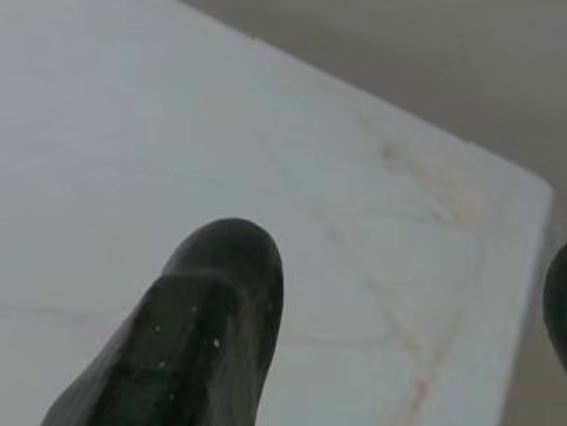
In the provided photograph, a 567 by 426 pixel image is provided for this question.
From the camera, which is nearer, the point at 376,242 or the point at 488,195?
the point at 376,242

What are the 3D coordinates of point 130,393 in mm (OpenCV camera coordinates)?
(-14, 16, 65)

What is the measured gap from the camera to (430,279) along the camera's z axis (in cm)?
32.2

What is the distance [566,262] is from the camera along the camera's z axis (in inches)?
3.79

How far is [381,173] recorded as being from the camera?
1.262ft

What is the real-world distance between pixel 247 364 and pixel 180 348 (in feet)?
0.043

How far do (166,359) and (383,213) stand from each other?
0.949ft

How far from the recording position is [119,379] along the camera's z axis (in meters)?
0.066

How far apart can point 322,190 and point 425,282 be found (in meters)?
0.071

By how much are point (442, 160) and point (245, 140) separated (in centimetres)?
13.7

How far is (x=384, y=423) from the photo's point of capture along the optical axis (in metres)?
0.229

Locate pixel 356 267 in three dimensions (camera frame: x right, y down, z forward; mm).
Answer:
(33, 24, 301)

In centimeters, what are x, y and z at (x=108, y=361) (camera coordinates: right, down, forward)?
(-1.7, 1.5, 7.0)

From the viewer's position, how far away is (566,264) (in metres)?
0.096

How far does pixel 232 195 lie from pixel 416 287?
0.310 feet

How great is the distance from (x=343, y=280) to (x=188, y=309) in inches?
8.62

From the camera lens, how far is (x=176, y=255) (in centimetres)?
9.6

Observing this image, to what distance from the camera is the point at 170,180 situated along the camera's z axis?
316mm

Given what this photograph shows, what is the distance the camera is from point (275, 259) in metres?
0.103
